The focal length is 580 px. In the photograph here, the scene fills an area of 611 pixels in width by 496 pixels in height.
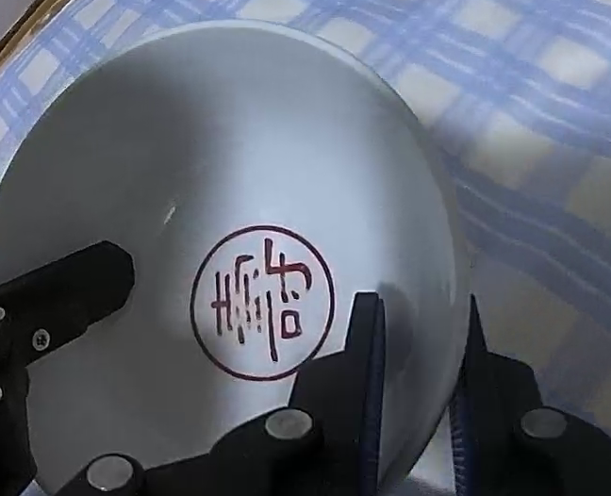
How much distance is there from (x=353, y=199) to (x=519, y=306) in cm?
9.8

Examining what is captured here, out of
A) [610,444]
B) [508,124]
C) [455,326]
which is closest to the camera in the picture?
[610,444]

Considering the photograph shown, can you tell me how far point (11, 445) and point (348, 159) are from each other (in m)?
0.093

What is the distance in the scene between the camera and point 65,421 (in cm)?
13.3

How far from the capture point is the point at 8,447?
0.089m

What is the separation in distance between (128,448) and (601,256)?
0.169 metres

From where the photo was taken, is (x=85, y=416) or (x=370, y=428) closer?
(x=370, y=428)

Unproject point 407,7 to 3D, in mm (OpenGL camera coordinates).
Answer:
(49, 119, -266)

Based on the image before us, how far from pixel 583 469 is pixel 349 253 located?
82mm

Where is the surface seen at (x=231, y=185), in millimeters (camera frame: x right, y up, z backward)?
(-19, 16, -150)

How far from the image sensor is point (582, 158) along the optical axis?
0.209 metres

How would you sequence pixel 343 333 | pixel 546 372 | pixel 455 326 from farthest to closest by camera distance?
pixel 546 372 → pixel 343 333 → pixel 455 326

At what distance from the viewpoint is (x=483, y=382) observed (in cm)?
9.1

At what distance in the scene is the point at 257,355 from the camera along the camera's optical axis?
0.487 ft

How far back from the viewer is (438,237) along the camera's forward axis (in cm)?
10.3

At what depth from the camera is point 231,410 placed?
148 millimetres

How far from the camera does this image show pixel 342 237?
0.460 feet

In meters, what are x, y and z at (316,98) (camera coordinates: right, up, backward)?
(0.002, 0.032, -0.124)

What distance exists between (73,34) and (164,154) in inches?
10.94

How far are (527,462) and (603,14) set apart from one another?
0.235m

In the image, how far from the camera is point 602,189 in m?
0.200

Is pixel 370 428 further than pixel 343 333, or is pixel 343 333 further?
pixel 343 333
